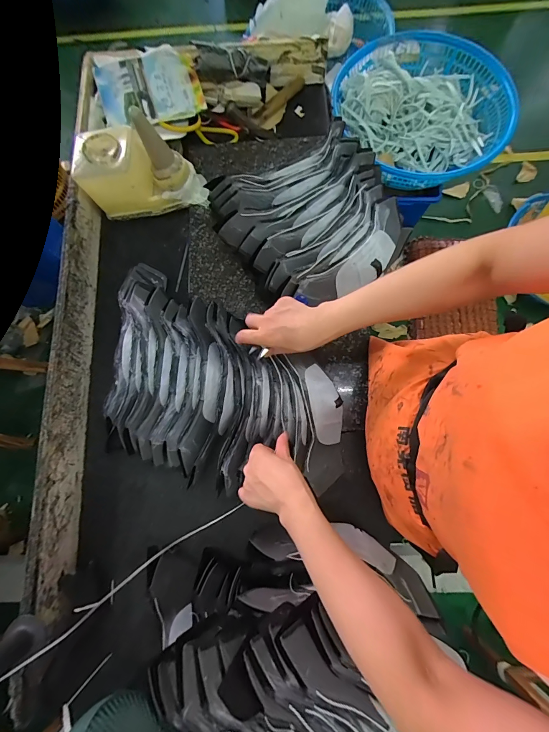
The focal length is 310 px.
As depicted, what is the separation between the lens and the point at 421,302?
0.383m

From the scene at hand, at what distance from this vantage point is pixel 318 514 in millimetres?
375

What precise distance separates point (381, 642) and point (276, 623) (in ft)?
0.514

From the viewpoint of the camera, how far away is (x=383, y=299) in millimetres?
388

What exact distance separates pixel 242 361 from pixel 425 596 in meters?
0.468

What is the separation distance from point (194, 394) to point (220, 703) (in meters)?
0.367

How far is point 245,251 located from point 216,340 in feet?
0.550

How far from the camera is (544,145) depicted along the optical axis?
160.3cm

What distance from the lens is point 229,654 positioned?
0.354m

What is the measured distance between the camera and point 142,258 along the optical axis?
0.649 metres

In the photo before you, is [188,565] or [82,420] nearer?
[188,565]

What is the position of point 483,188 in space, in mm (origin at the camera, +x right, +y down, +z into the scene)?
(949, -805, 1414)

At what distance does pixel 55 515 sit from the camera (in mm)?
494

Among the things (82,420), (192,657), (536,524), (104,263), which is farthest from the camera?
(104,263)

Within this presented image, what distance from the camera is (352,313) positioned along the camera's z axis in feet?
1.340

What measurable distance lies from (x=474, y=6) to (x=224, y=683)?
2.596m

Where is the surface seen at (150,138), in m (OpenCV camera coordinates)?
(-0.216, -0.396, 0.542)

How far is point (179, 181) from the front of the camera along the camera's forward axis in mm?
609

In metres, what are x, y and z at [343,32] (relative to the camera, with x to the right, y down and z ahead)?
(0.250, -1.215, 1.135)

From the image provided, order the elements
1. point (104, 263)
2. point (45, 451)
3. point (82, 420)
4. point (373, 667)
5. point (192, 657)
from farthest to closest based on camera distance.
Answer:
point (104, 263) > point (82, 420) > point (45, 451) > point (192, 657) > point (373, 667)

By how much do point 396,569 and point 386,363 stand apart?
0.325 m

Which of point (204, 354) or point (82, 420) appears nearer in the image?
point (204, 354)

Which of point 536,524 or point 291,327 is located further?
point 291,327
